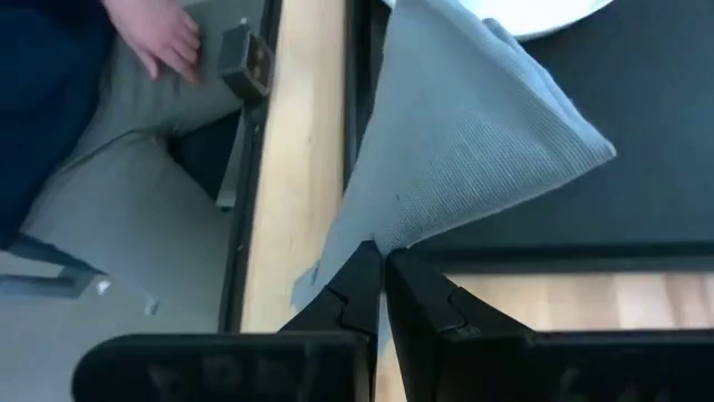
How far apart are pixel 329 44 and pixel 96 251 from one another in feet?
1.679

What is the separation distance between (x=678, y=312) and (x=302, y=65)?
35.8 centimetres

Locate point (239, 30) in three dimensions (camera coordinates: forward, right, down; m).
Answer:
(0.305, -0.099, -0.144)

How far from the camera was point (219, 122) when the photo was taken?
2.239 feet

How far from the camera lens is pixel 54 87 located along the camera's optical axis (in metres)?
0.522

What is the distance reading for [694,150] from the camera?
0.855 feet

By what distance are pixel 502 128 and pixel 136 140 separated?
0.659m

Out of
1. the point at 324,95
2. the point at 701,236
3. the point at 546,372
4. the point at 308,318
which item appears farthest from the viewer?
the point at 324,95

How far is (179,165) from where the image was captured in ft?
2.132

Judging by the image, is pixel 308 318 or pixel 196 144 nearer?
pixel 308 318

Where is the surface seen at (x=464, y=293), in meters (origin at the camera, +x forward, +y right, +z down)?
(0.071, 0.021, 0.018)

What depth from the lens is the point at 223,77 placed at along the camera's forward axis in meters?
0.300

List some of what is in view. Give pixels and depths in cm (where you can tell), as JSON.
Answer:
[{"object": "cloth", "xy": [457, 134], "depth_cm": 11.0}, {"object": "napkin", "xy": [378, 237]}]

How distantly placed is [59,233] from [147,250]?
0.517 ft

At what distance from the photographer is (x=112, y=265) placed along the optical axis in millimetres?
581

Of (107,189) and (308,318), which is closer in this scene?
(308,318)

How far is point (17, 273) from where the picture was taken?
71.7 cm

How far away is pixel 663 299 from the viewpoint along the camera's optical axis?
24.2cm
